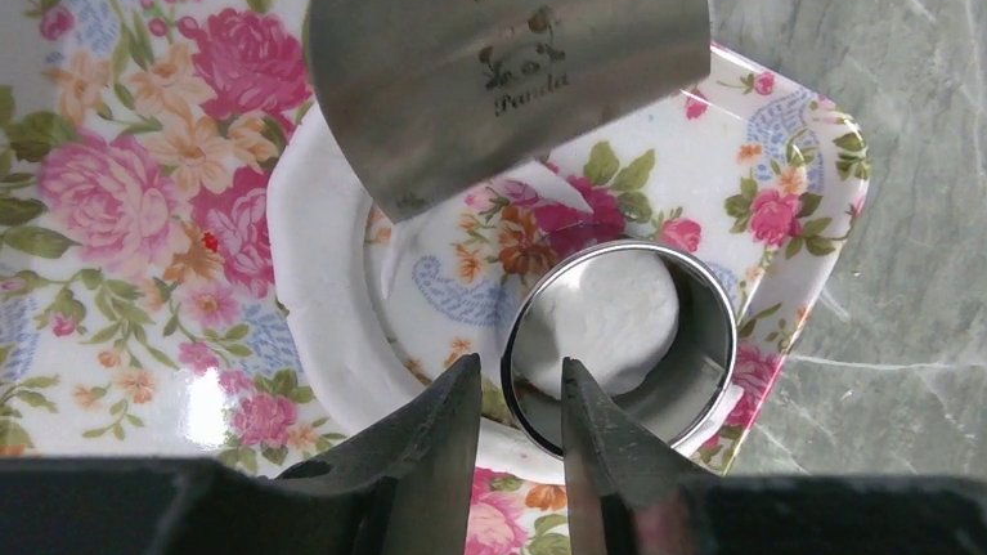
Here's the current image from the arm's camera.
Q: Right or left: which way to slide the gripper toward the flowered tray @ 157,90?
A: Left
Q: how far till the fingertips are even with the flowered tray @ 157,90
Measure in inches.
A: 1.6 in
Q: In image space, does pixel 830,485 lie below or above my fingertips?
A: Below
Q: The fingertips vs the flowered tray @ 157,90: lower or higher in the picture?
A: Lower
